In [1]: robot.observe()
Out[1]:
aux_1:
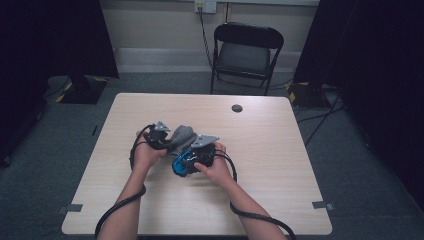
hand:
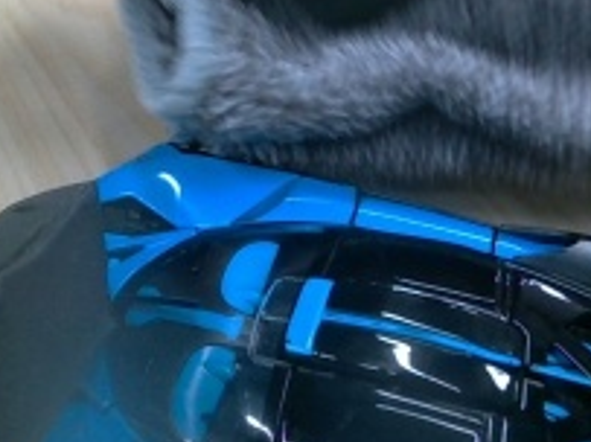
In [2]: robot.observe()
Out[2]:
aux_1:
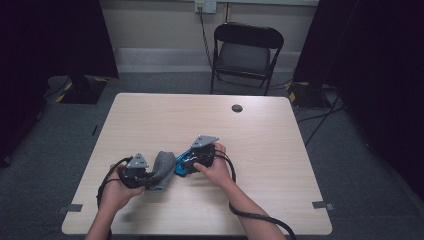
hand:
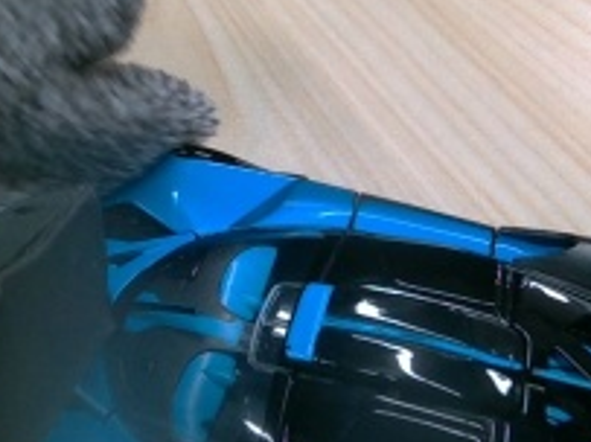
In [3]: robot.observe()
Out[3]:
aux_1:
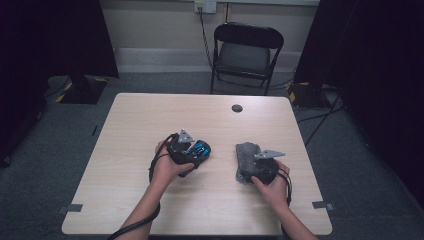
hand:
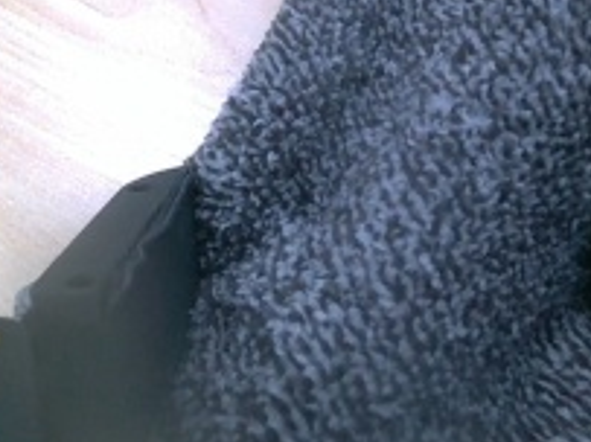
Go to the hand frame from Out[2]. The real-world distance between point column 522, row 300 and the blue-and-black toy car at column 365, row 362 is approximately 2.6 centimeters.
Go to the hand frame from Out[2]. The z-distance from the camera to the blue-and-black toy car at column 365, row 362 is 8.3 centimeters.
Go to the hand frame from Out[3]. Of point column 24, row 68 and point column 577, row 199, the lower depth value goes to point column 577, row 199.
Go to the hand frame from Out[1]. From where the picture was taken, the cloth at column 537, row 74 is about 11.1 centimeters away.
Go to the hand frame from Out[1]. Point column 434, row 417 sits 7.9 centimeters from the camera.
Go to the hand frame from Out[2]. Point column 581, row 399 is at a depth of 8.0 centimeters.
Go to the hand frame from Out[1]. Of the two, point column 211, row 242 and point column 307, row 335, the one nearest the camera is point column 307, row 335.
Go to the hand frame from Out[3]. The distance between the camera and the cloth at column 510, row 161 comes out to 8.3 centimeters.
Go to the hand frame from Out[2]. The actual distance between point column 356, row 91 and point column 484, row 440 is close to 10.2 centimeters.
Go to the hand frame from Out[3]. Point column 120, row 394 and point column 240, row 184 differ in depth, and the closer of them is point column 120, row 394.
